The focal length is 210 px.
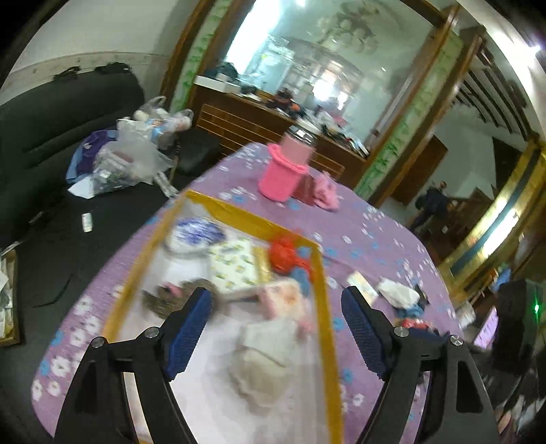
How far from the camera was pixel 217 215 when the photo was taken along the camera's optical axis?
0.315m

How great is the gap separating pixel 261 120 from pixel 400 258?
1.012 m

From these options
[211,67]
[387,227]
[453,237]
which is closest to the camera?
[387,227]

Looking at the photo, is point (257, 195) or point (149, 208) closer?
point (257, 195)

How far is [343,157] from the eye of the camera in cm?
117.5

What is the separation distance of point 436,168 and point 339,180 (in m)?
4.461

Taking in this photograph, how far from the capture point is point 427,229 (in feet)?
9.764

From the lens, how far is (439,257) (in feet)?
7.856

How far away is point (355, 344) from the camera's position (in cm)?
26.8

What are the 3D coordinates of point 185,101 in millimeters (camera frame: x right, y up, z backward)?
(-595, 869, -1098)

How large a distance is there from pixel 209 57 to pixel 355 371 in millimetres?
1526

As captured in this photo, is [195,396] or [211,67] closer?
[195,396]

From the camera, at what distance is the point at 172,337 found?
6.9 cm

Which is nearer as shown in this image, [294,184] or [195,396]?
[195,396]

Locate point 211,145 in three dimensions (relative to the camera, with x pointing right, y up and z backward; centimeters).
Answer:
(-36.9, 50.4, -109.8)

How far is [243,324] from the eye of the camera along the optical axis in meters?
0.224

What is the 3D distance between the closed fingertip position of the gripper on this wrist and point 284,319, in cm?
9.1

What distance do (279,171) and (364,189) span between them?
4.009 feet

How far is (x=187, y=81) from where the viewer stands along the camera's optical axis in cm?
109.0

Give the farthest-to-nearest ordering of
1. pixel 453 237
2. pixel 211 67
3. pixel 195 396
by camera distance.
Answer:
1. pixel 453 237
2. pixel 211 67
3. pixel 195 396

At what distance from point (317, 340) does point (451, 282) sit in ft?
7.904

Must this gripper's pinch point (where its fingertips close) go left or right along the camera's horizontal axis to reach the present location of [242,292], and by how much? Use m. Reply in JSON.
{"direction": "left", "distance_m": 0.037}

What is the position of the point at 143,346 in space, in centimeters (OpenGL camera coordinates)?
(-5.1, -4.3, -6.0)

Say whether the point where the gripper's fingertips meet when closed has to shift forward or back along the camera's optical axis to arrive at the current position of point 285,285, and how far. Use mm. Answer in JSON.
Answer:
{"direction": "forward", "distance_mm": 111}

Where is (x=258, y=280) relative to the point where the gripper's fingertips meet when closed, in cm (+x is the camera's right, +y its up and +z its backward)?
(-2.0, -1.8, -10.2)

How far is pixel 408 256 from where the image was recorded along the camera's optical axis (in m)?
0.606

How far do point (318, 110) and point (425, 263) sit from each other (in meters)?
1.030
